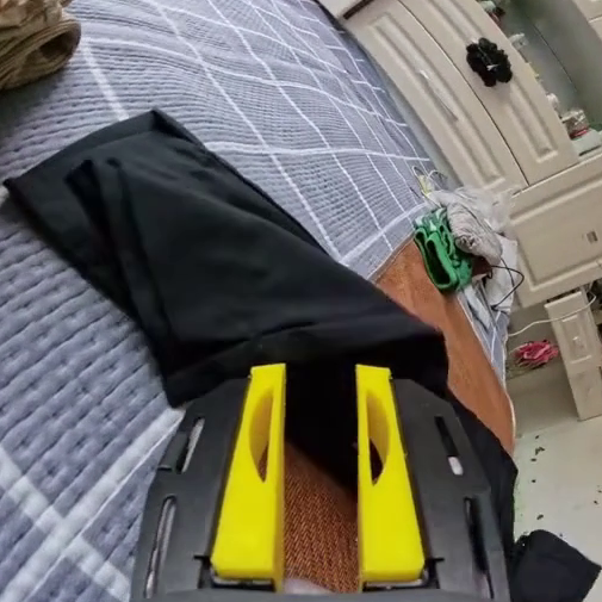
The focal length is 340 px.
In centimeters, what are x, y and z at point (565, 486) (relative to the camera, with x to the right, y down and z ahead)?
(161.9, 104.8, 141.9)

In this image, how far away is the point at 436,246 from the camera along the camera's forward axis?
2.630 feet

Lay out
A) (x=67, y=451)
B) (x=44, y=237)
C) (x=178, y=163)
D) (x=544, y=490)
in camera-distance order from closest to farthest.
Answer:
(x=67, y=451), (x=44, y=237), (x=178, y=163), (x=544, y=490)

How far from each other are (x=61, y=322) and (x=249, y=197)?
0.789ft

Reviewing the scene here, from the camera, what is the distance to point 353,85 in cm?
119.0

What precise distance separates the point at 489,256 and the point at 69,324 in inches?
53.11

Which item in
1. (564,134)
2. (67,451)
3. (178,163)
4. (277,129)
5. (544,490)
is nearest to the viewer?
(67,451)

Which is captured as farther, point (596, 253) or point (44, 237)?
point (596, 253)

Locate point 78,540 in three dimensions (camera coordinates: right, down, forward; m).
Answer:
(-0.125, 0.120, 0.126)

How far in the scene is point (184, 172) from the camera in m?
0.318

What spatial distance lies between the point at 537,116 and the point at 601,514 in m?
2.098

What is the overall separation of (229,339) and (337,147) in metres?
0.626

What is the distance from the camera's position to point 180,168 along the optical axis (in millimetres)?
318

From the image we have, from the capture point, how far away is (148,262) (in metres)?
0.226

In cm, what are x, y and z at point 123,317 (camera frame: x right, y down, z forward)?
(-12.5, 0.7, 22.0)

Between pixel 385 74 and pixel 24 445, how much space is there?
191.6 centimetres

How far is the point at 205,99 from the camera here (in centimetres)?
42.8

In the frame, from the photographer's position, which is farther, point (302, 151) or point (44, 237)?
point (302, 151)

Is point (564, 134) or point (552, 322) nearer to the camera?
point (564, 134)

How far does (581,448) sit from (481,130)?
1984 millimetres

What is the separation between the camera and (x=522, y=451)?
1852mm

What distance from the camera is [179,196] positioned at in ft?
0.789

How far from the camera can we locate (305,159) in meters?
0.591
